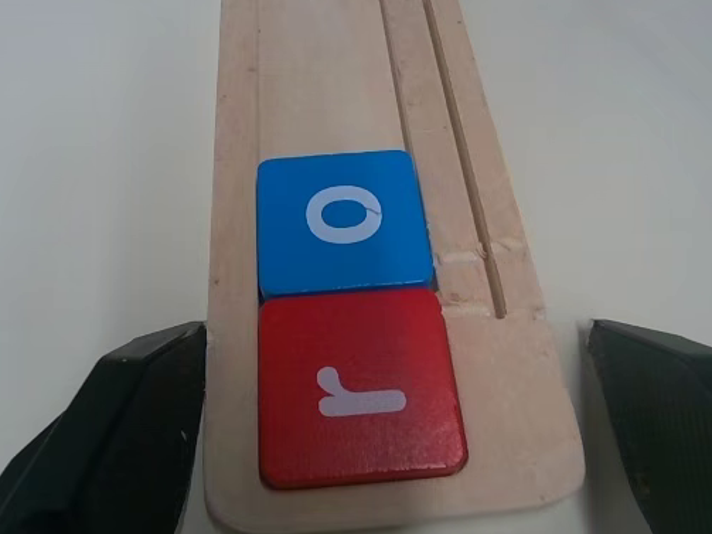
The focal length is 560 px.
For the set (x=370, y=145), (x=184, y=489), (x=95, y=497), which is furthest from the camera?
(x=370, y=145)

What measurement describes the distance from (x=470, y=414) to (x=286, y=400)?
1.15 inches

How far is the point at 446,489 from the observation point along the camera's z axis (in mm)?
83

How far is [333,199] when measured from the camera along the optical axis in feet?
0.354

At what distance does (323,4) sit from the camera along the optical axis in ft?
0.476

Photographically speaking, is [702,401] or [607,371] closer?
[702,401]

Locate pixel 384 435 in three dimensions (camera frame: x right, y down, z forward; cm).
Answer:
(0.4, 2.6, 8.4)

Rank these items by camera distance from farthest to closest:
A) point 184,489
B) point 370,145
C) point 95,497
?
point 370,145, point 184,489, point 95,497

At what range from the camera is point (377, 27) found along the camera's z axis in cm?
14.0

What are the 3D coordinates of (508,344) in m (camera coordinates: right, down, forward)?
(0.026, 0.013, 0.094)

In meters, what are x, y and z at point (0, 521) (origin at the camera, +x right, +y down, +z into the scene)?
(-0.037, 0.027, 0.057)

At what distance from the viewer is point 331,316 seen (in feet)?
0.316

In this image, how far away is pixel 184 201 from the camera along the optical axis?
0.433ft

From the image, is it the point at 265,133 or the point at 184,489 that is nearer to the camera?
the point at 184,489

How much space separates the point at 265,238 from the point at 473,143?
0.159ft

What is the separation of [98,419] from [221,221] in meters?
0.053

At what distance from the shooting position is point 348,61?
0.134 metres

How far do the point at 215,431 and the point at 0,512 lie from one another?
34 mm

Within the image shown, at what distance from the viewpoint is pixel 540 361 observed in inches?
3.64

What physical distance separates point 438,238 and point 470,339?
0.022 m

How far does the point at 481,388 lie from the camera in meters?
0.090

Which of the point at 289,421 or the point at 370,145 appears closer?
the point at 289,421

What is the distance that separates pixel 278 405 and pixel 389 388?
0.058ft
